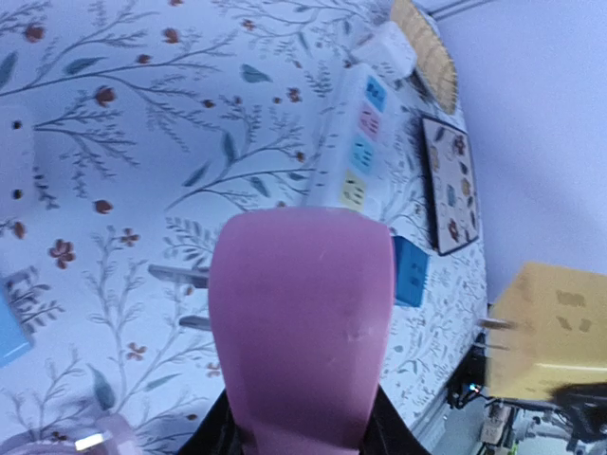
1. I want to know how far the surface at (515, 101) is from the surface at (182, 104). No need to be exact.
Between the surface at (515, 101) and the surface at (182, 104), the distance is 0.67 m.
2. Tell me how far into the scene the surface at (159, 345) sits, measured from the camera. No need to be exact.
The distance between the lens and the surface at (159, 345) is 0.20 m.
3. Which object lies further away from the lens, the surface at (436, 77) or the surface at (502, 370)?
Out of the surface at (436, 77) and the surface at (502, 370), the one further from the camera is the surface at (436, 77).
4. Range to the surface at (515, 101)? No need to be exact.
Measured from the camera, the surface at (515, 101) is 0.56 m away.
